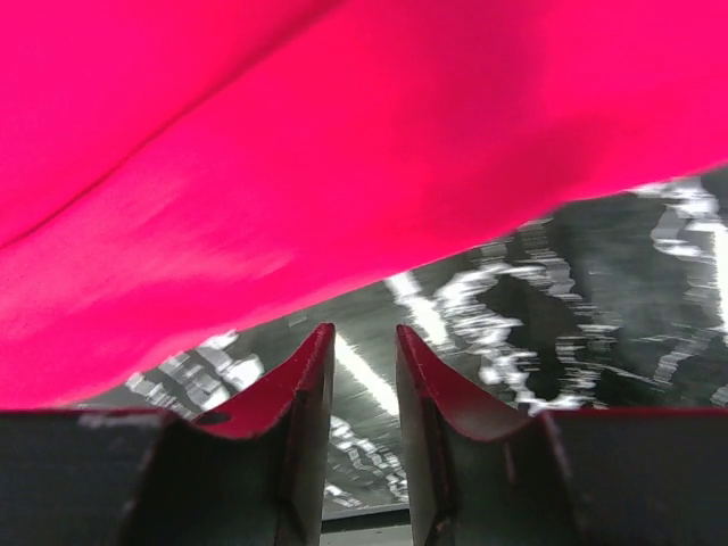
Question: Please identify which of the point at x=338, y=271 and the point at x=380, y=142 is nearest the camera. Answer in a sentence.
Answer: It looks like the point at x=380, y=142 is nearer.

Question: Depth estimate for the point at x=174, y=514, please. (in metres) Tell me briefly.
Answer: Approximately 0.037 meters.

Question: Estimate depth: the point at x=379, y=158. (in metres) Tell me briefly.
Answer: About 0.157 meters from the camera.

